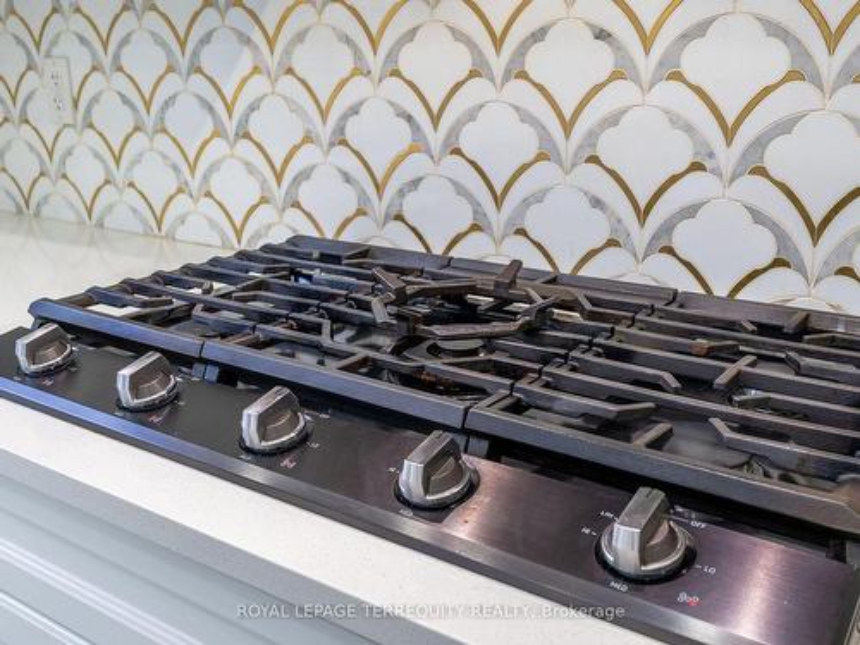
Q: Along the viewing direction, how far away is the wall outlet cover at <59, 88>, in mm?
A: I'd say 1888 mm.
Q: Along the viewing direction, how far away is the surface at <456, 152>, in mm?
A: I'd say 1516 mm.
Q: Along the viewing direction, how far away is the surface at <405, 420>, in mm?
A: I'd say 1029 mm.
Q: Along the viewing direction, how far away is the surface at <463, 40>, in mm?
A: I'd say 1470 mm.
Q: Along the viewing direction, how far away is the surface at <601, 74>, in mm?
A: I'd say 1393 mm.
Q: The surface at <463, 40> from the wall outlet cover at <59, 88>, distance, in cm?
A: Looks like 77.7 cm.
